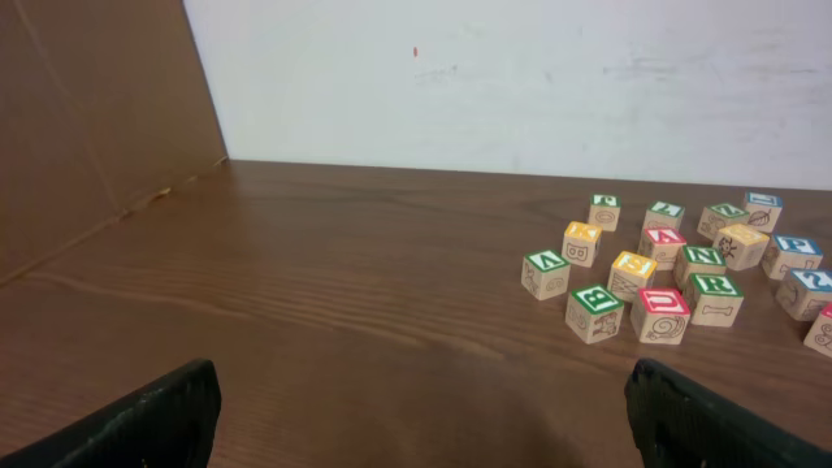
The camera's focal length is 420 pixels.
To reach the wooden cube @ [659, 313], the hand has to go right.
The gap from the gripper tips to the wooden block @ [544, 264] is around 29.1 centimeters.
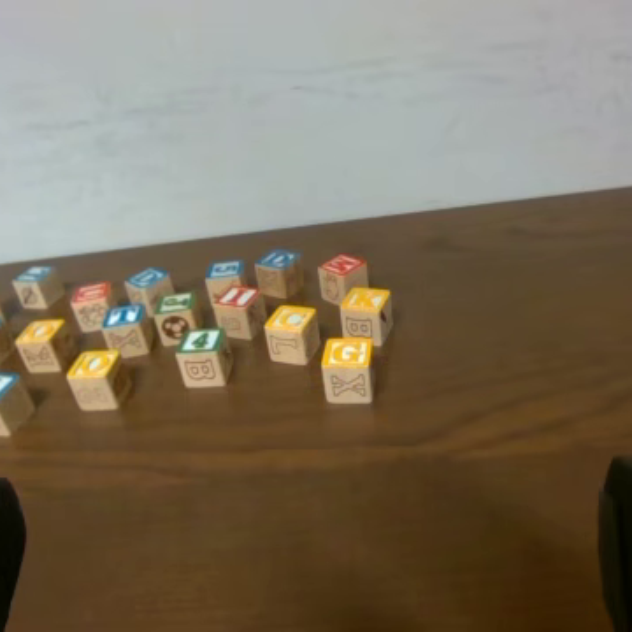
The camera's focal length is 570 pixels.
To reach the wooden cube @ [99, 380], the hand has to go left.
